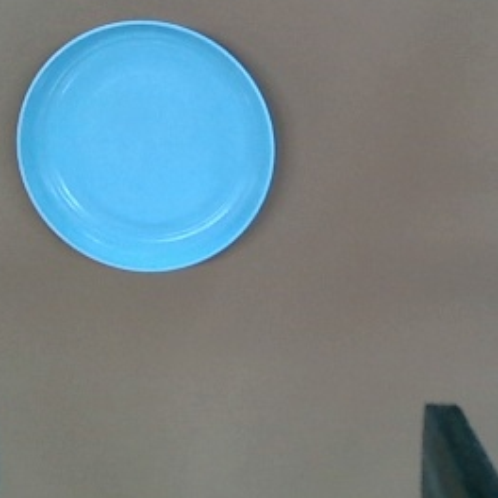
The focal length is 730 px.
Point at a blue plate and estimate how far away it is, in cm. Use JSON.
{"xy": [148, 134], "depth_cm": 58.5}
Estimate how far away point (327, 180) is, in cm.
59.7
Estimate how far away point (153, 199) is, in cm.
59.7
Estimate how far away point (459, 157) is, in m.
0.59
